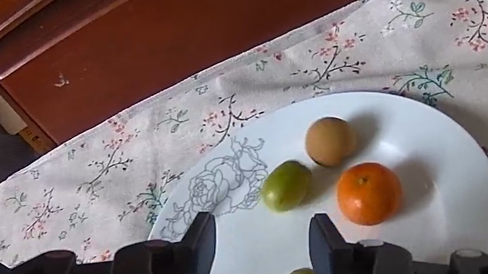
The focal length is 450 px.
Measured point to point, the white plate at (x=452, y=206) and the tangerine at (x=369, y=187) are 44 millimetres apart.
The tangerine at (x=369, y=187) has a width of 33 millimetres.
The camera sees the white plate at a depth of 204 millimetres.
